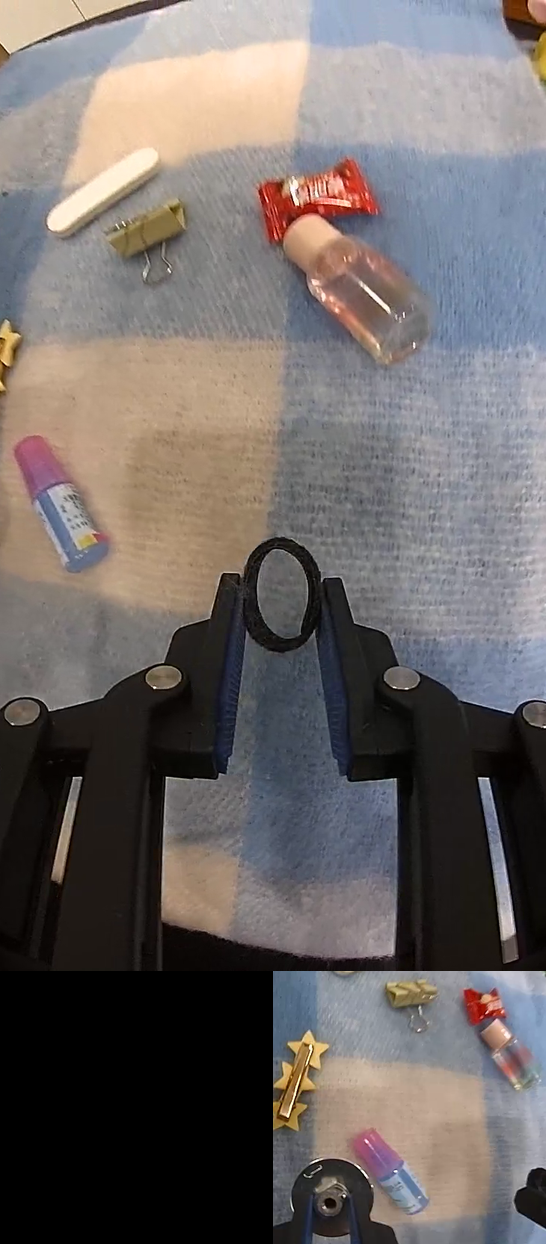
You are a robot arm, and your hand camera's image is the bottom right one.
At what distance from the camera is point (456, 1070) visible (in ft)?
0.690

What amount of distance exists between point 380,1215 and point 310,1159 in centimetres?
5.5

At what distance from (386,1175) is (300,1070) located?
0.075 metres

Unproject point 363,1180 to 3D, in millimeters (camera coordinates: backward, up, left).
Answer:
(-126, -33, 20)

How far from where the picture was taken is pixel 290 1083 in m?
0.146

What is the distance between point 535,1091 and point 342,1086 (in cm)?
18.0

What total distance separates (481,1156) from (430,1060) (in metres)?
0.079

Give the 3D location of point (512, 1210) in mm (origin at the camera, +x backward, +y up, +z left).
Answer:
(-223, -82, -91)

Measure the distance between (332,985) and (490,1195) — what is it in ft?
0.615

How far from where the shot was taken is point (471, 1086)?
0.707ft

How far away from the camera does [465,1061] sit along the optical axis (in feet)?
0.709

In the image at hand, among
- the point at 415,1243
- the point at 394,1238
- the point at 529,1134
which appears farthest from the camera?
the point at 529,1134

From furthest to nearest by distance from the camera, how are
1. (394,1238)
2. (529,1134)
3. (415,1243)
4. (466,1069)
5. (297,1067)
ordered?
(529,1134), (466,1069), (415,1243), (297,1067), (394,1238)

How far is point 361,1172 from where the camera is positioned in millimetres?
126

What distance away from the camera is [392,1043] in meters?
0.186

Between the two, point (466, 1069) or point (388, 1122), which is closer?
point (388, 1122)

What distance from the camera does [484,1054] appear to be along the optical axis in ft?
0.746

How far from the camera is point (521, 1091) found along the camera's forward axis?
241 millimetres

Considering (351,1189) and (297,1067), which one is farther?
(297,1067)

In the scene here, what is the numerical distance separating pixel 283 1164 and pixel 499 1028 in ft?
0.608

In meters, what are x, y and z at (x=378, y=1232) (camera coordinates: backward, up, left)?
(-0.091, -0.042, 0.009)

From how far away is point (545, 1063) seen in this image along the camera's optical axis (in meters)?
0.265

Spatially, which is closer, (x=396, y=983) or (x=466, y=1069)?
(x=396, y=983)
